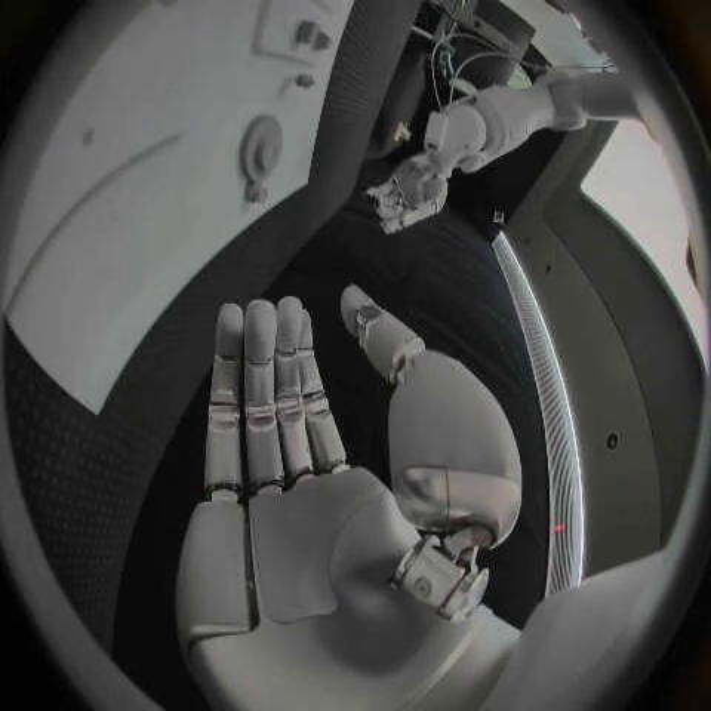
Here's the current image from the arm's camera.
Is the spot at pixel (203, 296) nearer the camera than the spot at pixel (177, 285) is? True or false?
false
How much distance lies between the spot at pixel (196, 222) and the spot at pixel (237, 168), point to point, in meters?
0.059
What distance separates the spot at pixel (217, 299) from the spot at pixel (230, 185), in meters?
0.114
Next, the distance between the spot at pixel (203, 296) and the spot at pixel (177, 285). [meters]
0.048
Farther one, the spot at pixel (217, 299) or the spot at pixel (230, 185)?
spot at pixel (217, 299)
In this image, which is closer: the spot at pixel (211, 285) or the spot at pixel (237, 168)?
spot at pixel (237, 168)
How far is the spot at pixel (196, 222) from me, looking through this camera, in meters?
0.128
